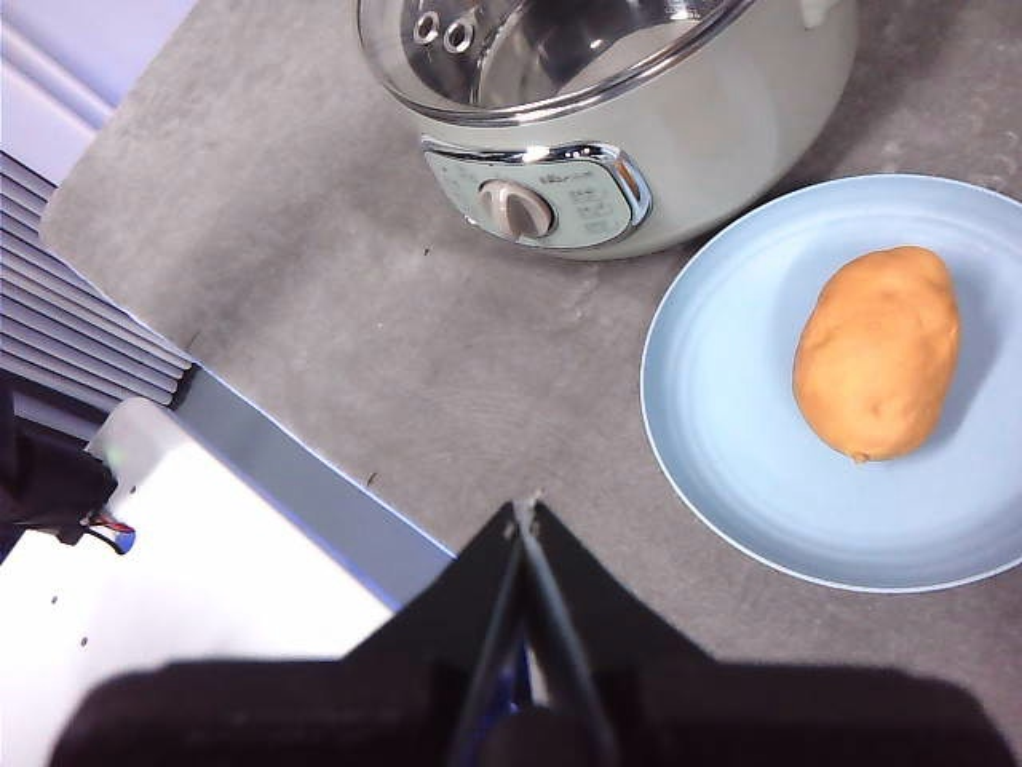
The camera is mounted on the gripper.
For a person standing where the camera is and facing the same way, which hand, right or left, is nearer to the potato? right
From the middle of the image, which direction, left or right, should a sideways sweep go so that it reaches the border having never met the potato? left
